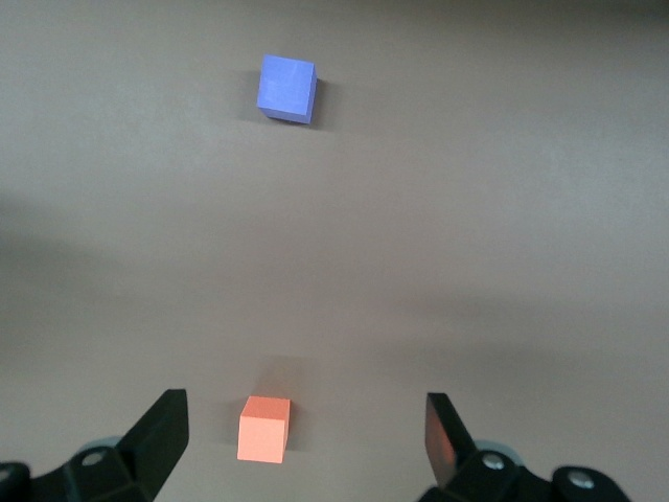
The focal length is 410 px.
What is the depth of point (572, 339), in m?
0.58
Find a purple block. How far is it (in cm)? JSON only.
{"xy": [286, 89], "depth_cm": 46.9}
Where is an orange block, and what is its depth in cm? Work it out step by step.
Location: (262, 430)
Opposite edges: (238, 427), (288, 431)
Size in the image = √((288 - 238)² + (431 - 427)²) = 50 px
Physical size ≈ 6.7 cm
Depth = focal length × physical size / size in the image = 410 × 6.7 / 50 = 54.9 cm
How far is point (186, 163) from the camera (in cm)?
54.4
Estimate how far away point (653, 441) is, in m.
0.60
